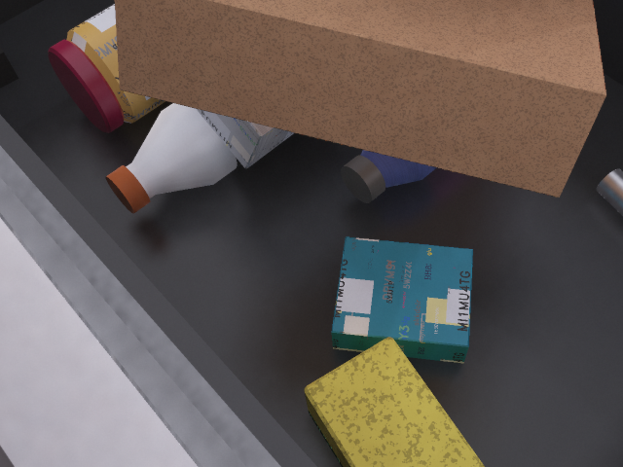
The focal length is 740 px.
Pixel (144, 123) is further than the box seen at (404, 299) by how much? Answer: ~0.118 metres
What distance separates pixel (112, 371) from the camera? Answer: ~1.169 metres
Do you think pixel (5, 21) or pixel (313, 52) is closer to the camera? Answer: pixel (313, 52)
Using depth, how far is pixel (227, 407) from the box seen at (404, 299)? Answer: ~0.190 metres
